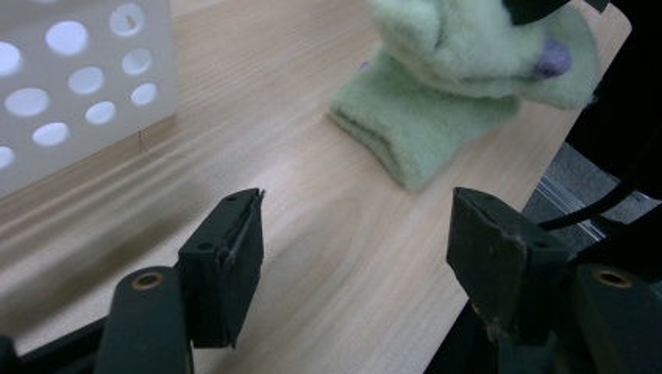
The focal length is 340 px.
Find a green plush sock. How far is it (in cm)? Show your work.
Pixel: (412, 120)
Edges: (374, 58), (460, 144)
Span in the image = sqrt((460 - 374)^2 + (144 - 58)^2) = 122 px
Real span: about 6.4 cm
Depth = focal length * real span / span in the image = 340 * 6.4 / 122 = 17.8 cm
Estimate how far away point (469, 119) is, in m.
0.177
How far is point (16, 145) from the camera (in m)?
0.096
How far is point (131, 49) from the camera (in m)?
0.098
